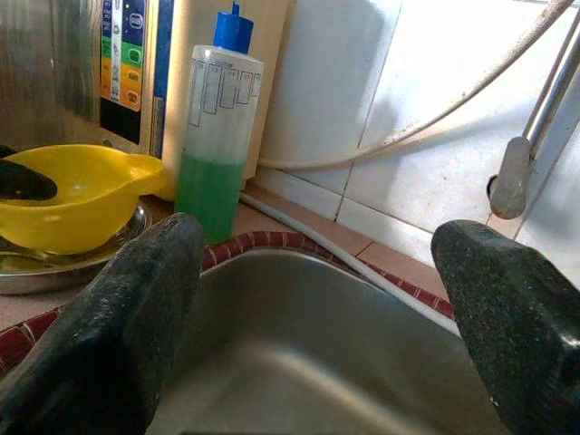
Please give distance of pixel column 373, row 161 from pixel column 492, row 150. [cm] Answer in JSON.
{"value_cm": 12.5}
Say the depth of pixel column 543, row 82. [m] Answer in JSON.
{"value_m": 0.333}
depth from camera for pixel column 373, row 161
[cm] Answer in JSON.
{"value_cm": 43.6}
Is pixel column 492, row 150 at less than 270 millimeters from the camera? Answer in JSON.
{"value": false}
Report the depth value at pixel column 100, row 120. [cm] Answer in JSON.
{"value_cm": 39.2}
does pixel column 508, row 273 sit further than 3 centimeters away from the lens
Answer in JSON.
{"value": true}
